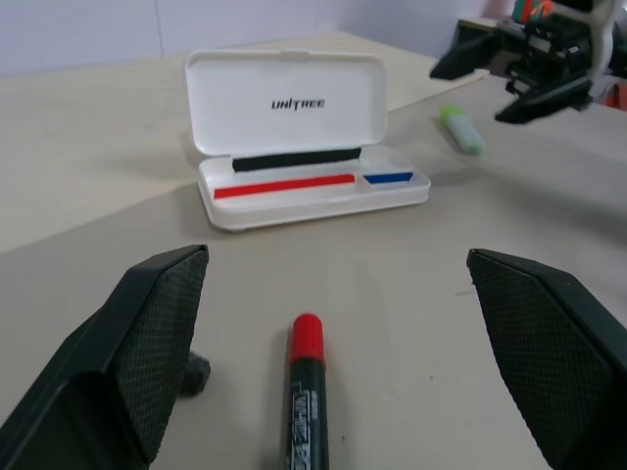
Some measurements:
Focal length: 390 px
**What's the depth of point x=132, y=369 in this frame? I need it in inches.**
2.4 inches.

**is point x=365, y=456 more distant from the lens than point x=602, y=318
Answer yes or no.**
Yes.

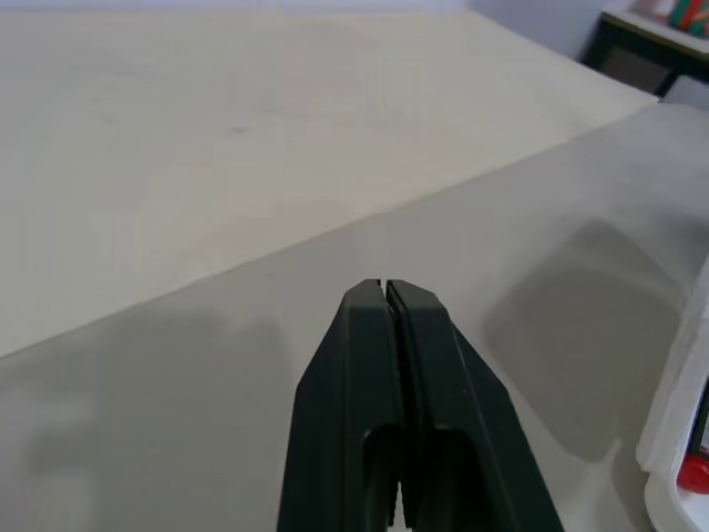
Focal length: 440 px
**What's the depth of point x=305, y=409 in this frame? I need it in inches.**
2.5 inches.

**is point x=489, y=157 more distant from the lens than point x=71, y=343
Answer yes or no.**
Yes.

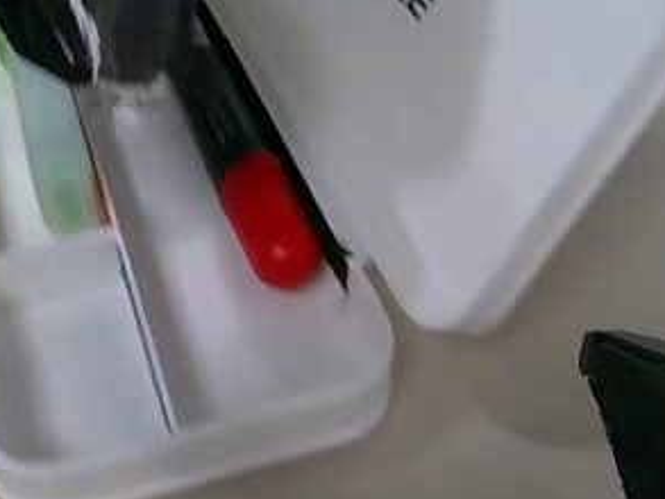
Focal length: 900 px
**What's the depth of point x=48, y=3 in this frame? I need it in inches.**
5.3 inches.

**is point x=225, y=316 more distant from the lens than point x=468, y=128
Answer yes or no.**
Yes.

